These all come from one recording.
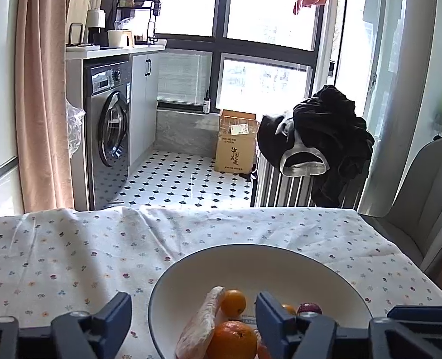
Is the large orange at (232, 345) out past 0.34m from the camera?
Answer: no
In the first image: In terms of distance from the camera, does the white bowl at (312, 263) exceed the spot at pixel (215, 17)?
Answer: no
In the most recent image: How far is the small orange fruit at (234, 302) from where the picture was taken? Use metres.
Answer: I'd say 0.30m.
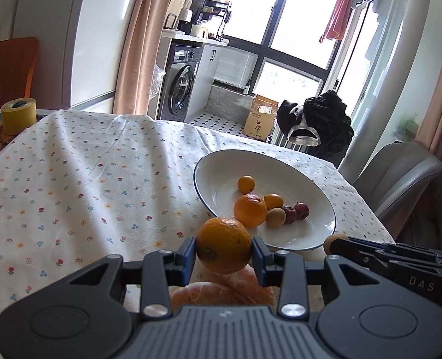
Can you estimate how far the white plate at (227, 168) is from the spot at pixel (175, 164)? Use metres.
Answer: It comes to 0.08m.
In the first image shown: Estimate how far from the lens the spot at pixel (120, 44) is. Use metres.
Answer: About 1.80m from the camera.
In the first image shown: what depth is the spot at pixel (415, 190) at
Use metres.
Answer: It's roughly 1.13m from the lens.
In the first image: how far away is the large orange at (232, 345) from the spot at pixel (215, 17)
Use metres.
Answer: I'd say 2.71m.
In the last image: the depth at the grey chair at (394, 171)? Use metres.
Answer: I'd say 0.96m.
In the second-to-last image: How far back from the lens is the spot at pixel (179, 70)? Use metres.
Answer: Around 2.75m.
